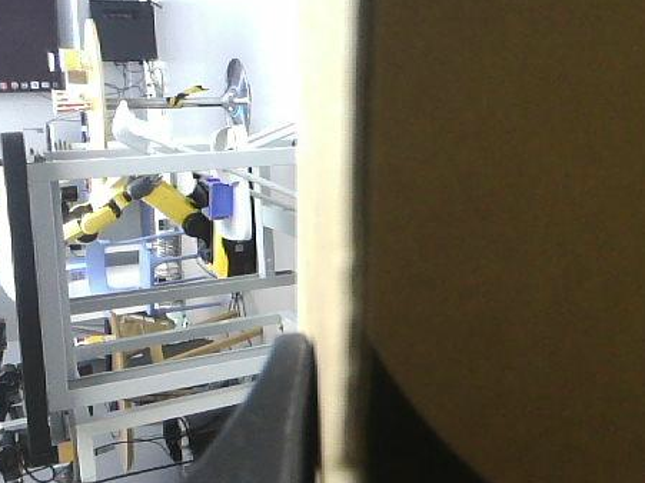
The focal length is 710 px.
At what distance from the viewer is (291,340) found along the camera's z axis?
114mm

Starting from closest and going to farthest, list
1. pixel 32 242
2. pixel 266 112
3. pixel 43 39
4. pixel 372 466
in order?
pixel 372 466, pixel 32 242, pixel 266 112, pixel 43 39

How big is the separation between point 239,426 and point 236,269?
11.268 feet

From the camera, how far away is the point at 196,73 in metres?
4.630

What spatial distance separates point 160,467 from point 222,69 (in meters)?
2.448

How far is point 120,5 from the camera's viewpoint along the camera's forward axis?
16.902 feet

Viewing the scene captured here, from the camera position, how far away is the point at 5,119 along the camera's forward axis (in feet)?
16.737

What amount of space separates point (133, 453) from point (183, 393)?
2.210ft

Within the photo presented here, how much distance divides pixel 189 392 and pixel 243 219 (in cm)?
72.1

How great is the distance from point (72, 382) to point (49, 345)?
0.421 ft

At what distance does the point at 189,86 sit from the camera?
15.735ft

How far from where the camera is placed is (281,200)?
2.798 meters

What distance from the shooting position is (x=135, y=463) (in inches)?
104.73

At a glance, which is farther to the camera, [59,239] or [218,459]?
[59,239]

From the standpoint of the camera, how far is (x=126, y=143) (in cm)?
241.8

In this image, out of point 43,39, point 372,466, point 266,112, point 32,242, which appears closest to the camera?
point 372,466

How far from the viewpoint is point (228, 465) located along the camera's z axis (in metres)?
0.080

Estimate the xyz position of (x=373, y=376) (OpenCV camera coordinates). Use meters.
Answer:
(0.007, 0.019, 0.099)

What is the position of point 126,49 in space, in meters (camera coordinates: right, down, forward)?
(-1.460, -1.437, 5.200)

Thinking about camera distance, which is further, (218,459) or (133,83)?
(133,83)

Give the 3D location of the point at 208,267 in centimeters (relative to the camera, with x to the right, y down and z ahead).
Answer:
(-64.5, 14.8, 399.5)

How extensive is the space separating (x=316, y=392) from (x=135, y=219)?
4.403 m

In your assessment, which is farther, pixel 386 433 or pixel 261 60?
pixel 261 60
